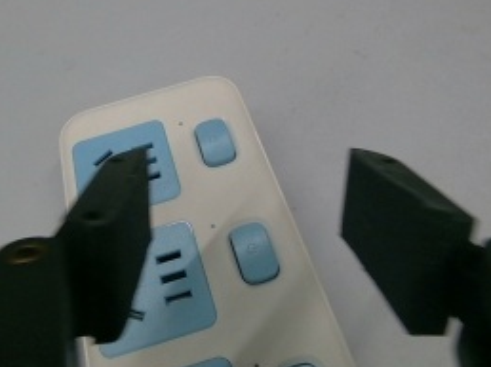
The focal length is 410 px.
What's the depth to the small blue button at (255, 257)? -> The camera is 125 mm from the small blue button at (255, 257).
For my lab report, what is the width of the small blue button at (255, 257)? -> About 12 mm across.
